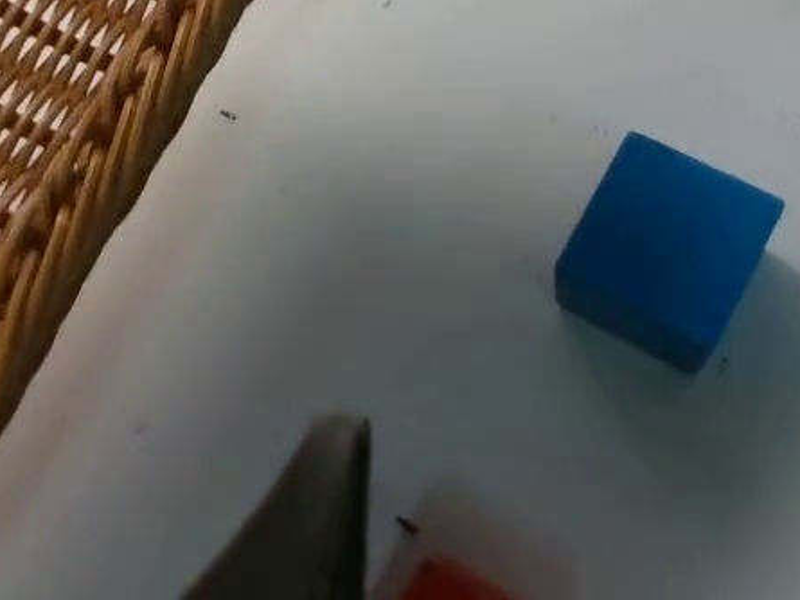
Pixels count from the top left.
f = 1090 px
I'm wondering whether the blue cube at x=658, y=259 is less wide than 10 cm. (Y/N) Y
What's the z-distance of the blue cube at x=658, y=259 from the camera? 12.5 in
